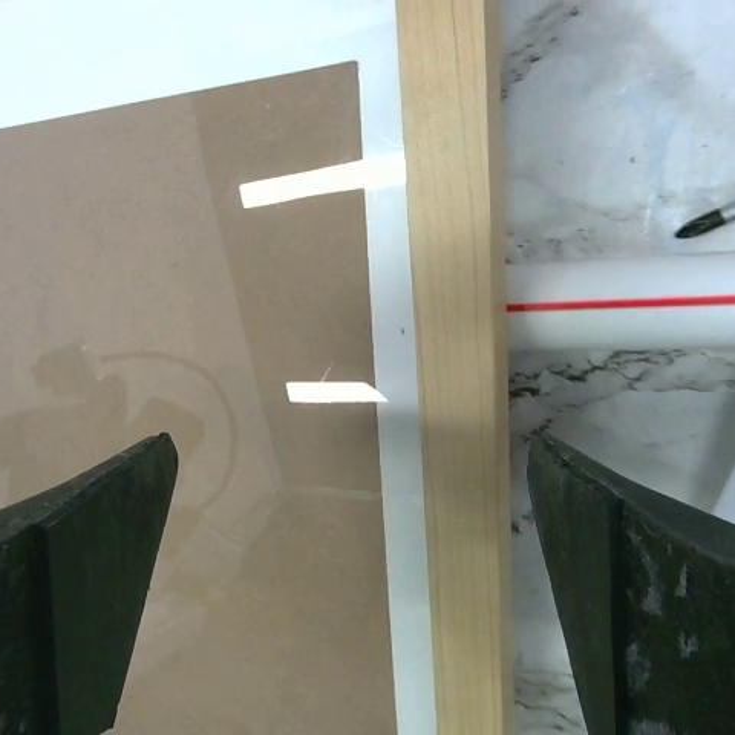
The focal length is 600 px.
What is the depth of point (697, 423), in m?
0.17
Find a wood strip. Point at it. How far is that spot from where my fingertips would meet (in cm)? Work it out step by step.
Where the fingertips would meet: at (348, 450), depth ~ 14.9 cm
Wood strip: at (447, 37), depth ~ 14.1 cm
Ahead = object depth - fingertip depth = 14.1 - 14.9 = -0.8 cm
Right of the fingertips ~ 2.4 cm
Down from the fingertips ~ -9.9 cm
Distance = sqrt(ahead**2 + right**2 + down**2) = sqrt((-0.8)**2 + 2.4**2 + (-9.9)**2) = 10.2 cm
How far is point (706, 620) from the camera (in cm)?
7.1
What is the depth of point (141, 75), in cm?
19.3
